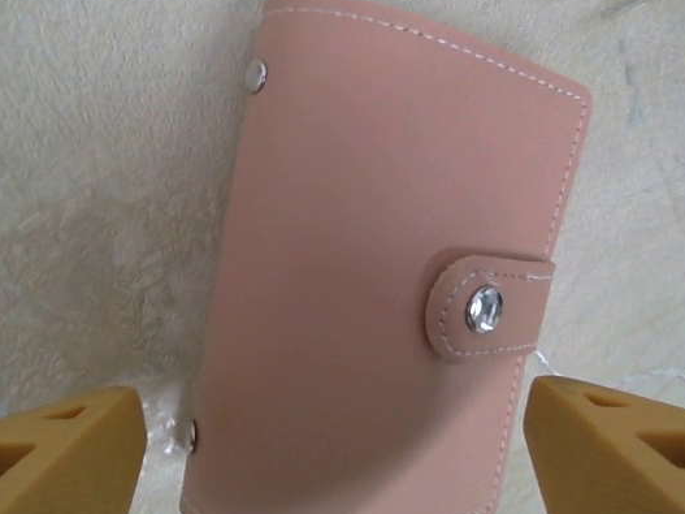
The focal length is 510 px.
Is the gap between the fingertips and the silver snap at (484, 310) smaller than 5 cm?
yes

